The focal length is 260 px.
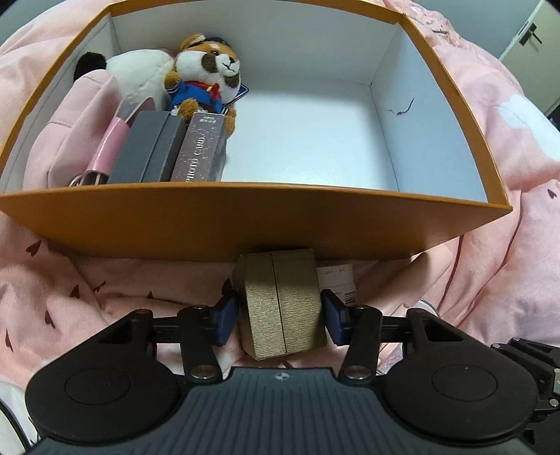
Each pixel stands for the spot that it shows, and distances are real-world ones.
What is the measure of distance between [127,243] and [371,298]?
171mm

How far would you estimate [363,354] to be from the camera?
6.7 centimetres

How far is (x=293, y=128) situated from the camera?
0.768 feet

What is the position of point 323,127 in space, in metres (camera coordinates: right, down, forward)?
(0.037, -0.103, 0.239)

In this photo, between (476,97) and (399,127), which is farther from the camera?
(476,97)

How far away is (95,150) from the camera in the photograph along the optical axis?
0.415 feet

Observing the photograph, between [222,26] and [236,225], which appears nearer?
[236,225]

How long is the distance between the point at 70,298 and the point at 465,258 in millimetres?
322

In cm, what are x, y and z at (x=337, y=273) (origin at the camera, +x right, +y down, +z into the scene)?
(3.7, 2.9, 18.0)

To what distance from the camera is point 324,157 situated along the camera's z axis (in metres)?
0.227

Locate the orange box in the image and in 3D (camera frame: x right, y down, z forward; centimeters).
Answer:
(245, 224), at (-1.7, -0.4, 11.3)

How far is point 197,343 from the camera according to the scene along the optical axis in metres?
0.072

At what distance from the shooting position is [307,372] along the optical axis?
60 millimetres

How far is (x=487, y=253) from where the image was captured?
18.5 centimetres

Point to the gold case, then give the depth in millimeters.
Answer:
(284, 308), 129 millimeters

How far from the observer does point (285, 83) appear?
0.833ft

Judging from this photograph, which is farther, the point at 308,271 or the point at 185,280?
the point at 185,280

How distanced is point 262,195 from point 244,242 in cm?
5.4

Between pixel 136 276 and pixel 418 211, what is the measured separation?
0.183 m
